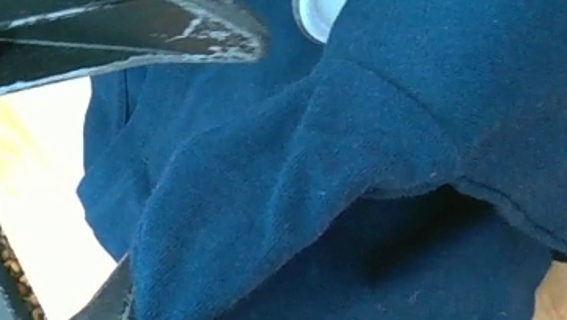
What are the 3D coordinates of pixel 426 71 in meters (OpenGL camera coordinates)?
(0.024, 0.015, -0.123)

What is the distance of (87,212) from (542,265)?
188 mm

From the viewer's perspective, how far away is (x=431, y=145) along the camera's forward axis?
0.388ft

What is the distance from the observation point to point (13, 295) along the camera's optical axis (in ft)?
1.080

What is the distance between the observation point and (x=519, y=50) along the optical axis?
13.0 centimetres

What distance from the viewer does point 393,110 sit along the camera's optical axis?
11.9 centimetres

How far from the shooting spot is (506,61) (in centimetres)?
12.8

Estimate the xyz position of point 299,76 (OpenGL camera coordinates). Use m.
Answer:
(0.005, 0.030, -0.245)

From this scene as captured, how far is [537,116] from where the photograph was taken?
14.0cm

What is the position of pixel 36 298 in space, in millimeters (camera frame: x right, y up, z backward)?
(-129, -73, -336)

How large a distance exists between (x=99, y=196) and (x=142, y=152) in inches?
1.24

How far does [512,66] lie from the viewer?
0.424ft

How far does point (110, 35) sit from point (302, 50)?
98mm

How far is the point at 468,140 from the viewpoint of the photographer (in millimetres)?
124

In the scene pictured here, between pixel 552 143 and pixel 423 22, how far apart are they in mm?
42

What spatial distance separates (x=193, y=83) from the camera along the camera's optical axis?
264 mm

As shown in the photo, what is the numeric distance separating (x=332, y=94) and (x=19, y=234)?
256 mm
